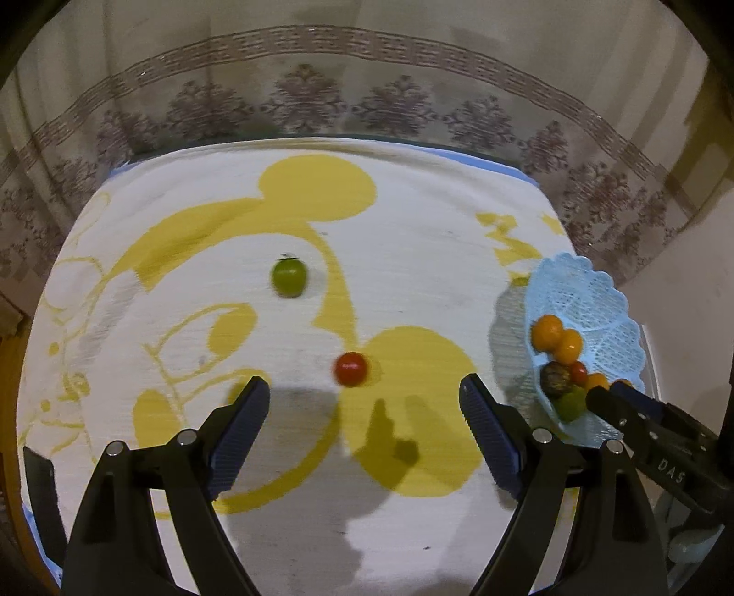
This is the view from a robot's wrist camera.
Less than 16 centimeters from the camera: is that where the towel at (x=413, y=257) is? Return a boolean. false
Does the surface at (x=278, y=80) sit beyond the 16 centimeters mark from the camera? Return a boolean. true
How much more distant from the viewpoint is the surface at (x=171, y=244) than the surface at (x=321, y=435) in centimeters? around 5.1 centimeters
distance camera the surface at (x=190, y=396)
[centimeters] around 20.5 centimeters
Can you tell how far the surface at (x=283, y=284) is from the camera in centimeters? around 24.6 centimeters
